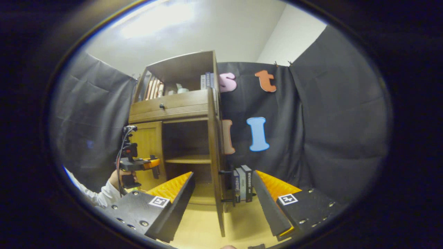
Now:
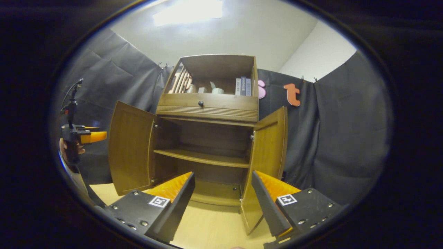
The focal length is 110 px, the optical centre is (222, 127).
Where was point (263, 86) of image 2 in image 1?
[233, 78]
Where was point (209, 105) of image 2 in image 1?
[169, 106]
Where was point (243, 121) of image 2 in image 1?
[201, 115]
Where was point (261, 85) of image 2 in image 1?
[230, 77]
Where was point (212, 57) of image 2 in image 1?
[174, 59]
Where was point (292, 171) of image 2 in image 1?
[281, 160]
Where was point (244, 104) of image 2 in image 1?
[200, 98]
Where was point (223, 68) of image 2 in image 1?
[188, 68]
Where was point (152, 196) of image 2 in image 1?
on the gripper
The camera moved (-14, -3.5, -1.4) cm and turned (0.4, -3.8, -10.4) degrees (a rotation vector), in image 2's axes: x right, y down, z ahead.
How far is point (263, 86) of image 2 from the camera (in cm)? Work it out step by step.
Same point in image 1: (233, 78)
Lens distortion: too large to triangulate
Depth by eye: about 94.7 cm
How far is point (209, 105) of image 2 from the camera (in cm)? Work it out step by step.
Same point in image 1: (169, 106)
Lens distortion: too large to triangulate
Depth by eye: about 52.6 cm
